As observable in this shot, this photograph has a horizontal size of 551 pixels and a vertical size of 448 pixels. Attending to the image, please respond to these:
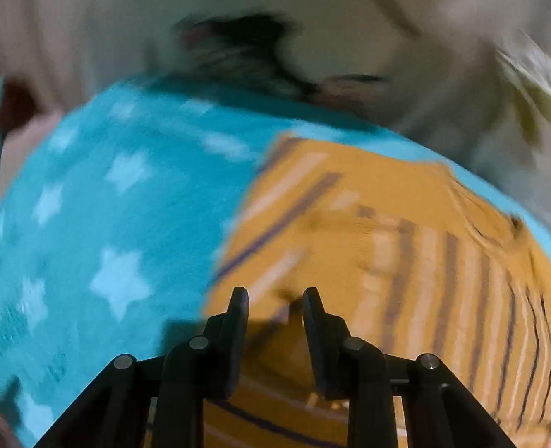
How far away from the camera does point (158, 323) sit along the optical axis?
0.452ft

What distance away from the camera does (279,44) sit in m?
0.181

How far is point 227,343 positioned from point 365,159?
17.9 cm

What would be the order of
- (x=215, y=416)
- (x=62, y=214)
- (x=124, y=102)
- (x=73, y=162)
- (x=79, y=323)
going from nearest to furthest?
(x=215, y=416), (x=79, y=323), (x=62, y=214), (x=73, y=162), (x=124, y=102)

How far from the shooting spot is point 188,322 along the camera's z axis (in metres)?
0.140

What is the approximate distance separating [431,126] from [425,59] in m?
0.098

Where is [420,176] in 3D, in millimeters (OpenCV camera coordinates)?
(126, -42, 193)

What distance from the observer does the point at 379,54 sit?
0.176 meters

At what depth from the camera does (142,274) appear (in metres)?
0.153

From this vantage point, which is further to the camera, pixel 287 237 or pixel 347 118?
pixel 347 118

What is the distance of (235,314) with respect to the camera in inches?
3.78

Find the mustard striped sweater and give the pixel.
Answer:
(394, 258)

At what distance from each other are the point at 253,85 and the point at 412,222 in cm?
20.6

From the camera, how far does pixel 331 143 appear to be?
21.0 centimetres

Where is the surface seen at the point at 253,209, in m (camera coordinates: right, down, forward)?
(-0.015, -0.010, 0.178)

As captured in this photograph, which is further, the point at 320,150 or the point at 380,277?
the point at 320,150

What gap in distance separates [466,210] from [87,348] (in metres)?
0.318

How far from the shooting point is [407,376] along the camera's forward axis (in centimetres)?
6.3
